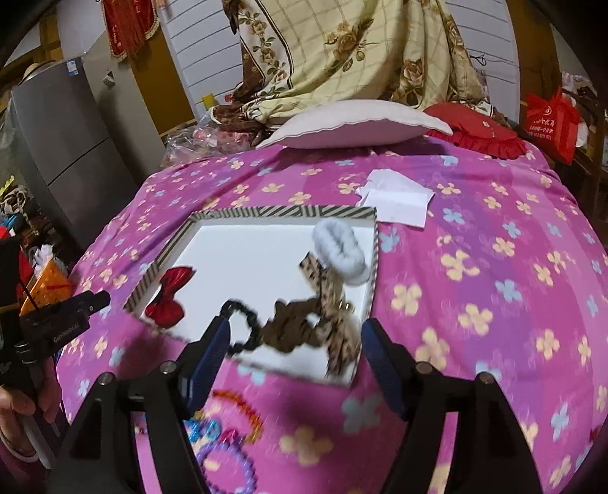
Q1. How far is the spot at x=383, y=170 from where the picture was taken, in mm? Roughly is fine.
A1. Approx. 390 mm

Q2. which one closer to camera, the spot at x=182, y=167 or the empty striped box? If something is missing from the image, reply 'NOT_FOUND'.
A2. NOT_FOUND

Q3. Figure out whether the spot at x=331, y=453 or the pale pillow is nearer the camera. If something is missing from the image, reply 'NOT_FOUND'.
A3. The spot at x=331, y=453

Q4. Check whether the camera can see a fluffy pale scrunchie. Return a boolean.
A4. True

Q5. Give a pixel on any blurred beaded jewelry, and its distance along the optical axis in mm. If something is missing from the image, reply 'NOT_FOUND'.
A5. x=214, y=430, 176 mm

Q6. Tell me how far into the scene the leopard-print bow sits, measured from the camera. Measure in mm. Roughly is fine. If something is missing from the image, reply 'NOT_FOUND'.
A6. Approx. 183 mm

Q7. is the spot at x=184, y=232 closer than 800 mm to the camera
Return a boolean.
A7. True

